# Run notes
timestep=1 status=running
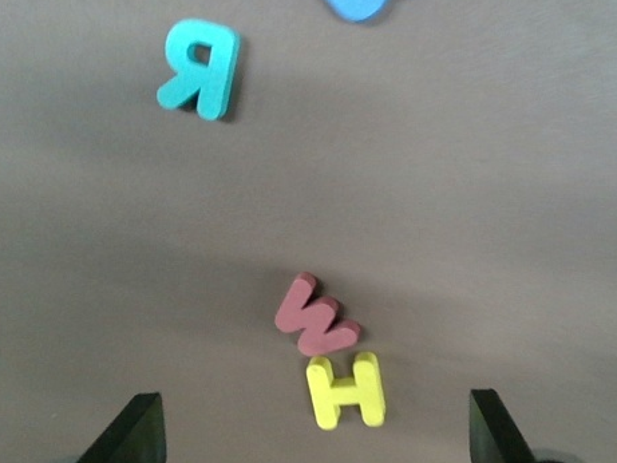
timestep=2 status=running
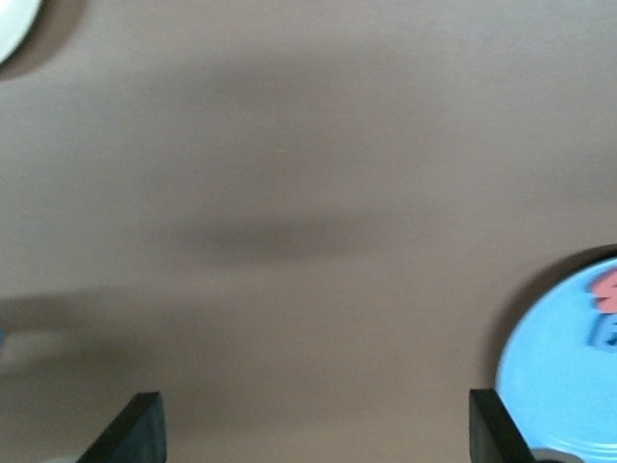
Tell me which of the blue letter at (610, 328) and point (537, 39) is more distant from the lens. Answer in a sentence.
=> That's the blue letter at (610, 328).
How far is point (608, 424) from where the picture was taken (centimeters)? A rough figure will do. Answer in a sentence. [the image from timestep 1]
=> Point (608, 424) sits about 21 cm away.
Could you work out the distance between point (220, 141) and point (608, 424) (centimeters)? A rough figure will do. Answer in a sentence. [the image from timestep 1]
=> That's roughly 20 cm.
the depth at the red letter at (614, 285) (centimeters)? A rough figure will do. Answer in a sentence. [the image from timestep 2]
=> It's roughly 34 cm from the lens.
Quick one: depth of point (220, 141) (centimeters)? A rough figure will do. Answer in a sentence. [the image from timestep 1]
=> It's 21 cm away.
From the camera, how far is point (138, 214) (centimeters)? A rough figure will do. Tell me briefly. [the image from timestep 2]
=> Approximately 38 cm.
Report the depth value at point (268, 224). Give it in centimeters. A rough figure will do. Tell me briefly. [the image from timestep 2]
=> Approximately 37 cm.
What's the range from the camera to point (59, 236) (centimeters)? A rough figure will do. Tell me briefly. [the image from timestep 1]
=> Roughly 23 cm.
